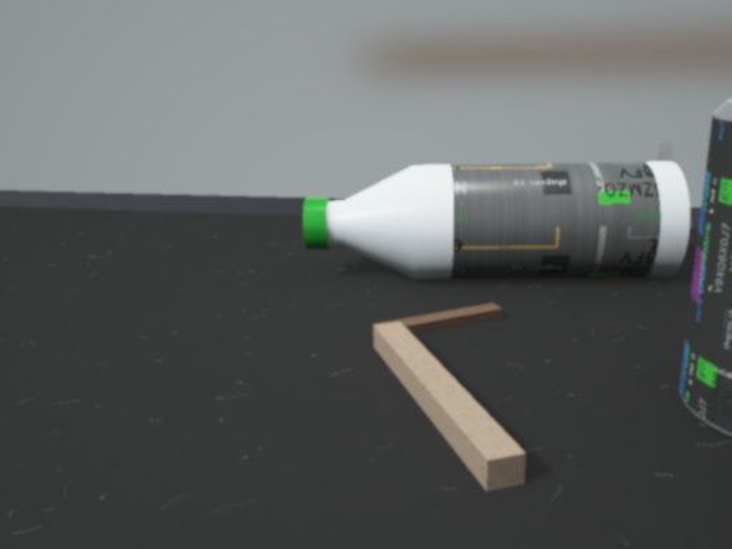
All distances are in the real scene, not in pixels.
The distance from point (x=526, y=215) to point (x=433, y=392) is 155 mm.
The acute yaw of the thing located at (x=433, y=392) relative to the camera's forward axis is 16°.
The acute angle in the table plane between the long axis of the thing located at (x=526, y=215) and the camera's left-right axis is 3°.
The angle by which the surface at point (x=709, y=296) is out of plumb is 0°.
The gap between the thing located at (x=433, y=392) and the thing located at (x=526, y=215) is 72 mm.
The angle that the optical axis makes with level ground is 17°.
